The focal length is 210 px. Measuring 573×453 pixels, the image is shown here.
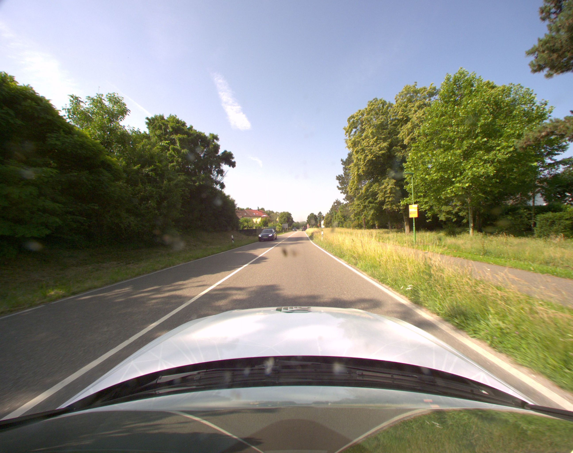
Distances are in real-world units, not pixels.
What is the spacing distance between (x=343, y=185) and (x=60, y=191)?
166ft

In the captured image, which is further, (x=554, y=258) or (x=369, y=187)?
(x=369, y=187)

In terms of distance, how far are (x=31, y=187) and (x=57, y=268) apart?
10.5 feet

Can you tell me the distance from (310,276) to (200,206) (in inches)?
740

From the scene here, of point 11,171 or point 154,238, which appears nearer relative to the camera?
point 11,171

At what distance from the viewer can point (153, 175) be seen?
14.0 meters

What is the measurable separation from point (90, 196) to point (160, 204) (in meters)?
3.55

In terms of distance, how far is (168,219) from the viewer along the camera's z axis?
15.3 m

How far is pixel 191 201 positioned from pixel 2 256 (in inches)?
643

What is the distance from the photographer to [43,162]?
8.19 metres

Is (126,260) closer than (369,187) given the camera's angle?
Yes

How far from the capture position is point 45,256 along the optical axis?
9.01 meters

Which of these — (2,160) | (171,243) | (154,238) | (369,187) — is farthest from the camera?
(369,187)

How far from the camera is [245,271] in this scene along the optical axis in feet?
24.7

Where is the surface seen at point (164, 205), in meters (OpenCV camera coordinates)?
(-8.11, -1.24, 13.83)

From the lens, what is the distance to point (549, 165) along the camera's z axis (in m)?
17.1

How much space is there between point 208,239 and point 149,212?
9622 mm

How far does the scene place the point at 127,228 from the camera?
41.1ft

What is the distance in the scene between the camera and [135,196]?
45.9 ft

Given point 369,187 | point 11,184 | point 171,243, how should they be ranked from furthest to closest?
1. point 369,187
2. point 171,243
3. point 11,184

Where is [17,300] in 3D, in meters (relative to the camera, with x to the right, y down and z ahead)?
(-6.42, 1.75, 5.03)

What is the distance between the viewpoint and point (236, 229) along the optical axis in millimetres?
37288

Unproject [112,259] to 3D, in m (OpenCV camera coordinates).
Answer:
(-9.20, 1.74, 11.05)
